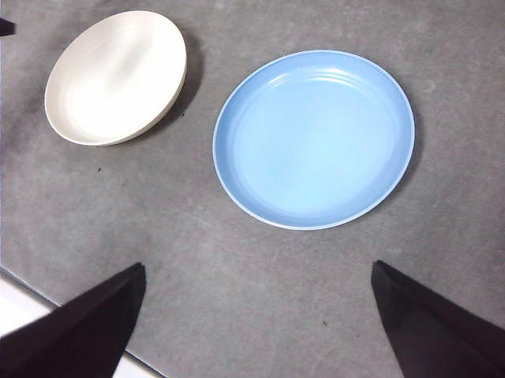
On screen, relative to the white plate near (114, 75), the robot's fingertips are lower.
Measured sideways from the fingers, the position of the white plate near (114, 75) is 7.6in left.
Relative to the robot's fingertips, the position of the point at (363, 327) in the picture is lower.
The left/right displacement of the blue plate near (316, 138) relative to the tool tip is 2.4in right.
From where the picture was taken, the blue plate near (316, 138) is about 14.8in away.
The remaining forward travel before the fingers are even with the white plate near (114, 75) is 15.7in.
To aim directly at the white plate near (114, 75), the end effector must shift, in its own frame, up.
